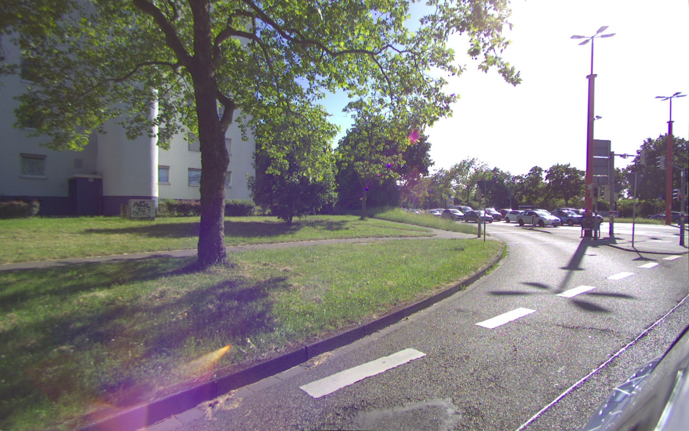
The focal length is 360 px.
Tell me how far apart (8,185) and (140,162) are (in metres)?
7.26

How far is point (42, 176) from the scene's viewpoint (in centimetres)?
2217

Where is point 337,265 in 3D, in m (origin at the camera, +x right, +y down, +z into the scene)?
(-0.07, 1.29, 8.78)

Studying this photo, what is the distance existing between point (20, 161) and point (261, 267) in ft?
72.7

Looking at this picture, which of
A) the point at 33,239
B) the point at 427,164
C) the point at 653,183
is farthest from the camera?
the point at 653,183

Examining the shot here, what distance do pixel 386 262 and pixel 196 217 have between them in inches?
555

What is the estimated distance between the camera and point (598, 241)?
17.8 m

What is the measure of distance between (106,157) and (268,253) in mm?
16732

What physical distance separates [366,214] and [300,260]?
25.6 m

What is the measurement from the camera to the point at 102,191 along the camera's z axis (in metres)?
22.3

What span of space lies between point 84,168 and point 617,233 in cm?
3555

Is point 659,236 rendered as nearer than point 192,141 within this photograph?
Yes

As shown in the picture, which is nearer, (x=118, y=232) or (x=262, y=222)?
(x=118, y=232)

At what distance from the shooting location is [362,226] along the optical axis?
2229cm

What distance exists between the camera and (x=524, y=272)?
361 inches

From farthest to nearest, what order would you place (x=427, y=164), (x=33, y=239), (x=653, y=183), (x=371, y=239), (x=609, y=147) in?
(x=653, y=183), (x=427, y=164), (x=609, y=147), (x=371, y=239), (x=33, y=239)

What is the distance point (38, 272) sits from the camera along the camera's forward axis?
23.7 ft

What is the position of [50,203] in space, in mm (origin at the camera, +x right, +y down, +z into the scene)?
(-18172, -497, 22350)

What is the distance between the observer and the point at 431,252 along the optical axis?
11690 mm

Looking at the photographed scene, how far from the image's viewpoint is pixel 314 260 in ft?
32.3

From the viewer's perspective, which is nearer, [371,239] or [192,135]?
[371,239]

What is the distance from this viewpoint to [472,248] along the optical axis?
42.5ft

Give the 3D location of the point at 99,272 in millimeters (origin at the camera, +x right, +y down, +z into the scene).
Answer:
(-5087, 1234, 7552)
